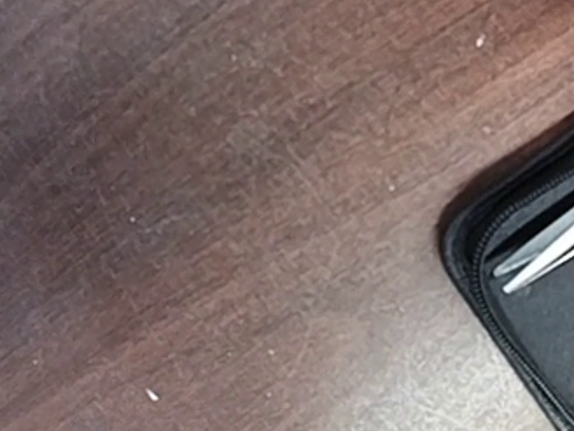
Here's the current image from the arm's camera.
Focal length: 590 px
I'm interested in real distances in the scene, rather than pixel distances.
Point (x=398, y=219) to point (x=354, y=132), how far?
3cm

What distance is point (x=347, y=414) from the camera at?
19cm

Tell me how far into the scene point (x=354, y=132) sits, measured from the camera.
18cm

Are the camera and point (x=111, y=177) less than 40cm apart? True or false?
True

